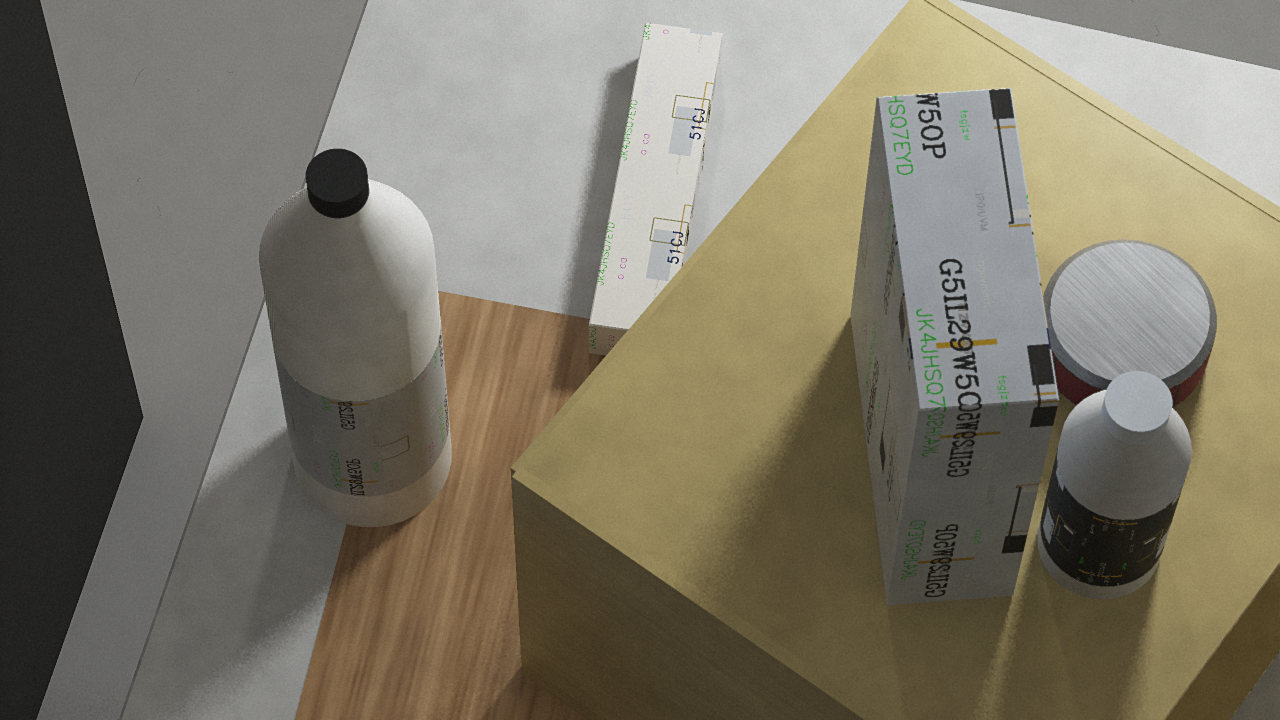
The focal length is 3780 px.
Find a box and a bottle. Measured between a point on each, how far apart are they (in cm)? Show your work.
Box: at (951, 345), depth ≈ 162.1 cm
Bottle: at (358, 344), depth ≈ 188.8 cm
Offset across the image ≈ 27.4 cm
Depth offset = 188.8 - 162.1 = 26.7 cm
Straight-line distance = √(offset across the image² + depth offset²) = √(27.4² + 26.7²) = 38.3 cm
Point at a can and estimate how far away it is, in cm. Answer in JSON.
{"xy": [1128, 319], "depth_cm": 182.3}
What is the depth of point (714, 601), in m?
1.792
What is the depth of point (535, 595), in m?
1.931
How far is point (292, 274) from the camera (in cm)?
186.7
